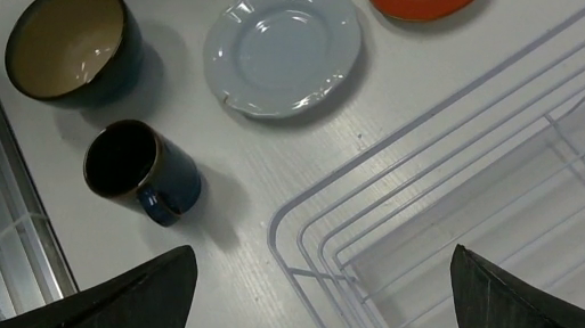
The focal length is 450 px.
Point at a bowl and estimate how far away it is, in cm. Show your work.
Pixel: (73, 56)
Opposite edges: (7, 44), (140, 44)
Size in the image = 140 − 7 = 133 px
Actual size ≈ 12.6 cm
Distance = focal length × actual size ÷ size in the image = 450 × 12.6 ÷ 133 = 42.6 cm
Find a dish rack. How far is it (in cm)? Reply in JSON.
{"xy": [560, 177], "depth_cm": 34.3}
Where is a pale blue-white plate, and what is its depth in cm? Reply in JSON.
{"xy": [284, 46], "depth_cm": 41.9}
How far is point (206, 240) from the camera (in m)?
0.388
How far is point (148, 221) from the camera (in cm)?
40.5
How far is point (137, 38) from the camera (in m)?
0.404
